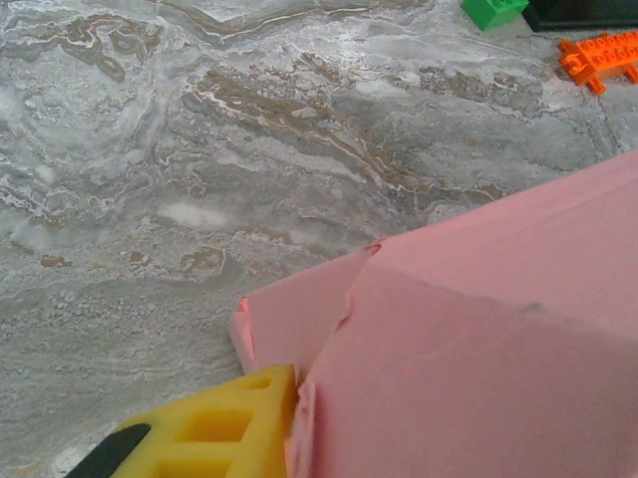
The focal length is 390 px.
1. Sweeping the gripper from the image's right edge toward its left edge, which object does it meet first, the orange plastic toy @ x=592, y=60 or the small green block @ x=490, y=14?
the orange plastic toy
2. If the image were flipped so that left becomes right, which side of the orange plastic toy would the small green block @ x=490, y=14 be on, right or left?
right
